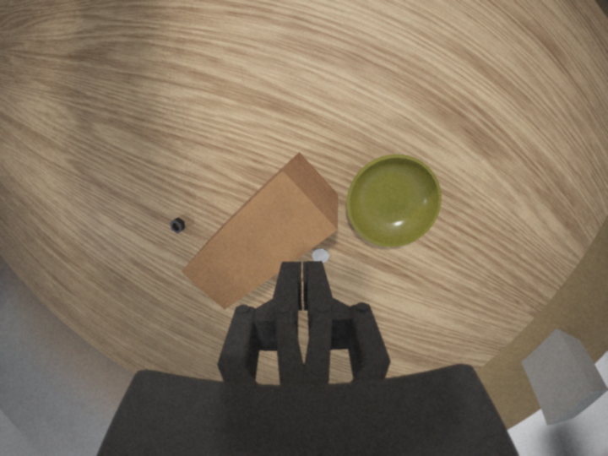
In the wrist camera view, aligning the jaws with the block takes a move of 25 millimeters left and 1 millimeter up.
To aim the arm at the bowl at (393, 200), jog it 88 millimeters right and 10 millimeters up.
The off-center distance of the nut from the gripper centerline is 140 millimeters left.
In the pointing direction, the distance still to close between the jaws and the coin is 126 millimeters.
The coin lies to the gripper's right.
